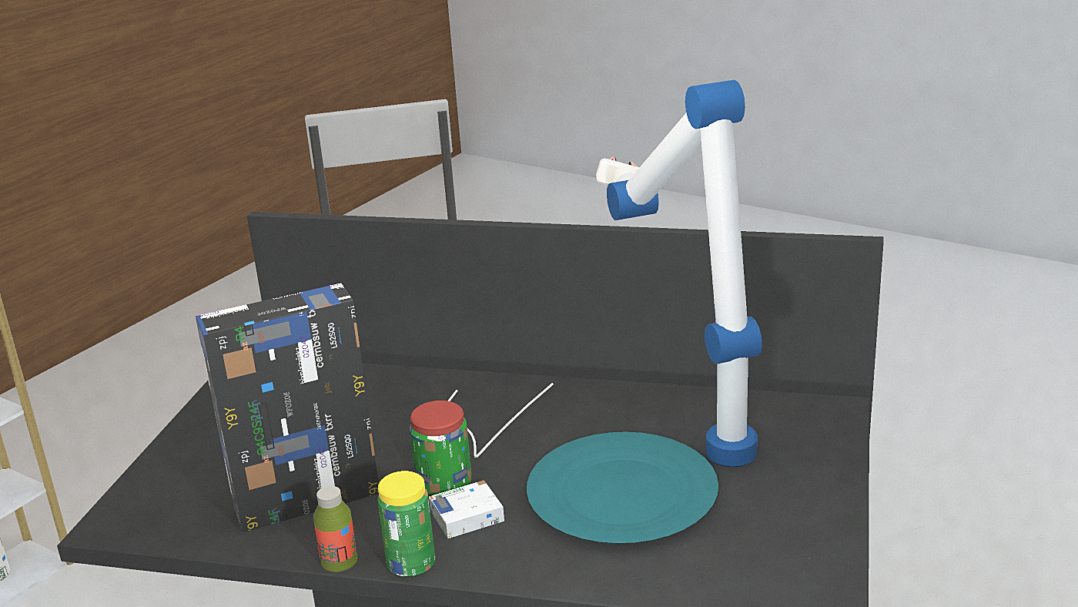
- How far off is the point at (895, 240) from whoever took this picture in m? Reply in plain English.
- The point at (895, 240) sits 4.7 meters from the camera.
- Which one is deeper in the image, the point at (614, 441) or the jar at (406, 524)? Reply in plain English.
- Ranking the jar at (406, 524) and the point at (614, 441) by depth, the farther comes out as the point at (614, 441).
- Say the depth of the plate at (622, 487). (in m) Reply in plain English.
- Looking through the camera, the plate at (622, 487) is about 1.7 meters away.
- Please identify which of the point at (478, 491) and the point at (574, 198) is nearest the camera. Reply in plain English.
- Comparing how far the point at (478, 491) and the point at (574, 198) are from the camera, the nearer is the point at (478, 491).
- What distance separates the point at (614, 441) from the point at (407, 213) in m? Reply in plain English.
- The Euclidean distance from the point at (614, 441) to the point at (407, 213) measures 3.5 meters.
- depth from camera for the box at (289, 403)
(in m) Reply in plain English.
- From the lens, the box at (289, 403) is about 1.7 meters away.
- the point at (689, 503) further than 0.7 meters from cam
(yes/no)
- yes
